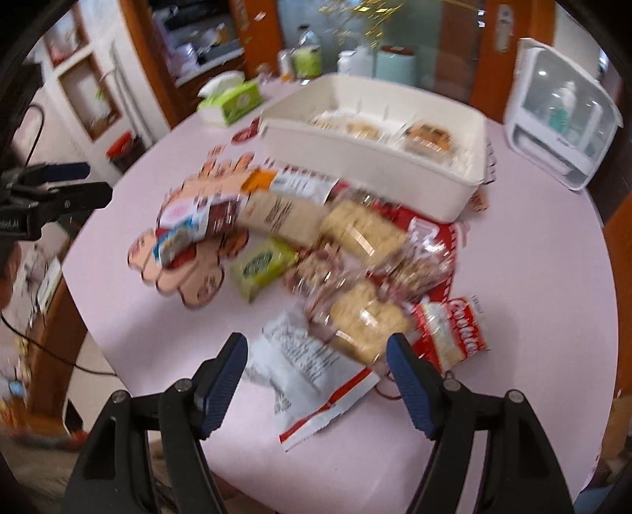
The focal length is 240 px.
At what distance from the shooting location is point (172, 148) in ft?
1.472

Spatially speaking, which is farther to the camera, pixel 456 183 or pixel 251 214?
pixel 251 214

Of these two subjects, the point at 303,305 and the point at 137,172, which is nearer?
the point at 303,305

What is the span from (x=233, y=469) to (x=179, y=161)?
538 mm

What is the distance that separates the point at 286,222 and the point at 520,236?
13.45 inches

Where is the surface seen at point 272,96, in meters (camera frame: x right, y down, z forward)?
(-0.121, -0.478, 0.522)

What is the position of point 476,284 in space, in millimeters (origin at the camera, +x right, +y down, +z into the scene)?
(187, 15, 238)

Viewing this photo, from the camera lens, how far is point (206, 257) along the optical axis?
286 mm

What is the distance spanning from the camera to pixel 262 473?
16.8 centimetres

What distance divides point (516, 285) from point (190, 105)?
1687 millimetres

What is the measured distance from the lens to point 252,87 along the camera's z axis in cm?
44.2

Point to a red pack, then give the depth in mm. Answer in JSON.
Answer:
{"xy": [454, 332], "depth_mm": 195}

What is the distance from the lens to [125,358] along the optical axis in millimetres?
228

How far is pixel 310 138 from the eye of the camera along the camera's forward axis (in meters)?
0.272

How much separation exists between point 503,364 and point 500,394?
3.4 cm

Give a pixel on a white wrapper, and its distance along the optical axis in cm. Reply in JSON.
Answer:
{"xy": [304, 356], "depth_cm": 17.8}

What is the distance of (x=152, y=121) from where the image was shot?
104.2cm

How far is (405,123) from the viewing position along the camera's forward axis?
1.271 feet

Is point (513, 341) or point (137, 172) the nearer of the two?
point (513, 341)
